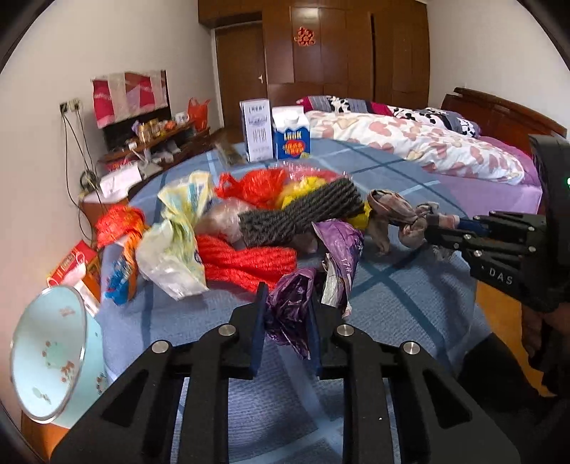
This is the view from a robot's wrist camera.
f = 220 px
Work out whether the point at [157, 102] or the point at [466, 174] is the more distant one. -> The point at [157, 102]
Work out whether the point at [410, 163] or the point at [426, 124] is the more distant one. -> The point at [426, 124]
Work out whether the point at [128, 96] or the point at [259, 255] is the more distant one. -> The point at [128, 96]
how far the point at [300, 242] from the point at [259, 255]
Use cm. -> 5.3 centimetres
How far away from the viewer does the point at [300, 242] sit in cm? -> 22.4 centimetres
how far between the point at [410, 163] and the point at [128, 96]
Use cm. -> 176.6 centimetres
